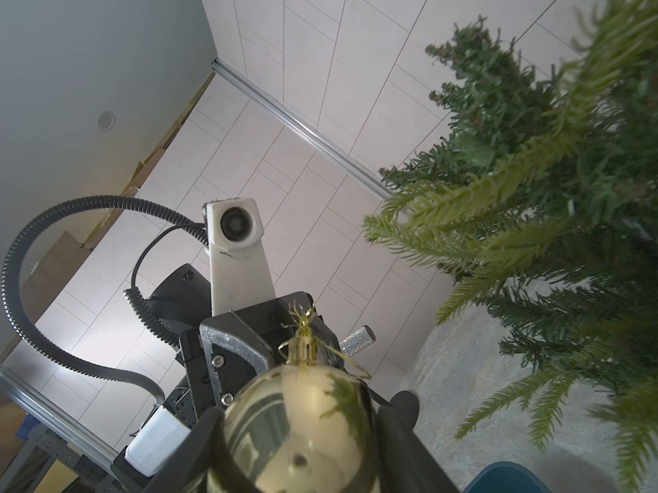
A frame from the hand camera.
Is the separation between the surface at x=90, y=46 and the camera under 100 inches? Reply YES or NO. YES
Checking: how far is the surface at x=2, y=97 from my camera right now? 39.0 inches
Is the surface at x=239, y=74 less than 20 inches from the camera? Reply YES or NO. NO
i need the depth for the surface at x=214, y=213 7.4 inches
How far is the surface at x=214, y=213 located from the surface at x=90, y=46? 68.1 inches
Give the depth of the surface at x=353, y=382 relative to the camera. 3.9 inches
